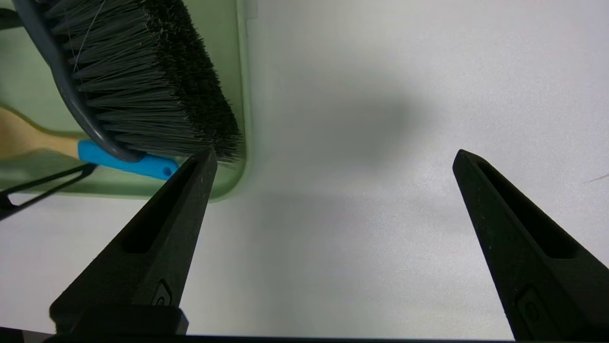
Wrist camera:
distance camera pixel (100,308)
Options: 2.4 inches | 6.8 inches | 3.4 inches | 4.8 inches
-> 2.4 inches
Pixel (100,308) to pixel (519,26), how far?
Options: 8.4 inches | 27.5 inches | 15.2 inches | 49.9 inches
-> 8.4 inches
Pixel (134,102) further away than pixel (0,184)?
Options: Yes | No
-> No
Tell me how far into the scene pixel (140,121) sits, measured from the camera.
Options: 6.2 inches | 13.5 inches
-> 6.2 inches
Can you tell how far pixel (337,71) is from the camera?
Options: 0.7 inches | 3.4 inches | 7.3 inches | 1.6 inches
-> 7.3 inches
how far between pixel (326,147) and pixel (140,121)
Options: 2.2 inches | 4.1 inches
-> 4.1 inches
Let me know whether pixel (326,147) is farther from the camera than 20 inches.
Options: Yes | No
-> No
